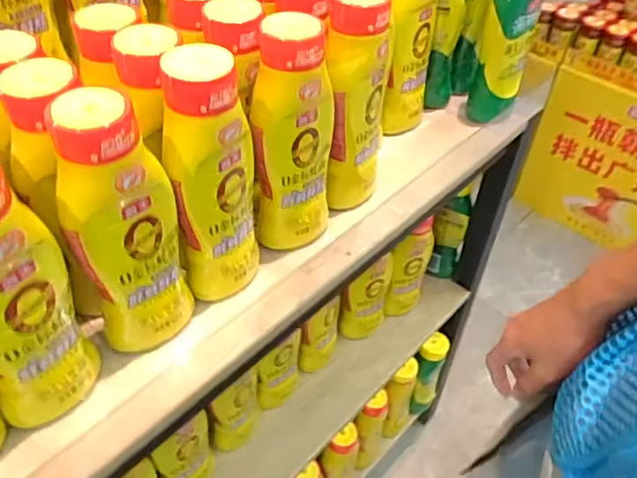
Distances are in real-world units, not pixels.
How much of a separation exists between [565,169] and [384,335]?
1089 millimetres

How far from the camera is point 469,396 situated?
1384 mm

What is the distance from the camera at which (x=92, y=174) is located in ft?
1.165

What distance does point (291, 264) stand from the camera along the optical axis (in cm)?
55.9

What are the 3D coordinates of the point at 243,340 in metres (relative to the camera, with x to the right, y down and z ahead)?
(-0.064, 0.087, 0.483)

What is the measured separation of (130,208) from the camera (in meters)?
0.388

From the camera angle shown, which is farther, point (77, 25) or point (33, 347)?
point (77, 25)

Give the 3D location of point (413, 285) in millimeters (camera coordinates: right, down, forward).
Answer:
(156, 76, 926)

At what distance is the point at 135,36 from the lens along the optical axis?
0.417 metres

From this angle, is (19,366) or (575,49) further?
(575,49)

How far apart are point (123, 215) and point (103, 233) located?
0.061 ft

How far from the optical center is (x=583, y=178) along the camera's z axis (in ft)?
5.566

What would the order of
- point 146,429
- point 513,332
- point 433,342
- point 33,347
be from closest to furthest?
point 33,347 < point 146,429 < point 513,332 < point 433,342

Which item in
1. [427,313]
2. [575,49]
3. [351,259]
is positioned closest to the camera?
[351,259]

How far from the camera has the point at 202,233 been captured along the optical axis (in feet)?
1.513

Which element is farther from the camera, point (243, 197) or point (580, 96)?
point (580, 96)

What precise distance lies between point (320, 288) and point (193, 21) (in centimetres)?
26.5

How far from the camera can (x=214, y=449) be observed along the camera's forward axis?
76.1cm

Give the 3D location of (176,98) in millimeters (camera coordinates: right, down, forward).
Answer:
(-98, -97, 389)

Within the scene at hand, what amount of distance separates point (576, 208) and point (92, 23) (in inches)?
64.50

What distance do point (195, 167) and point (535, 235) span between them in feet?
5.304

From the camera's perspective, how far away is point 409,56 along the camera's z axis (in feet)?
2.150

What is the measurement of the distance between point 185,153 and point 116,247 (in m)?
0.084
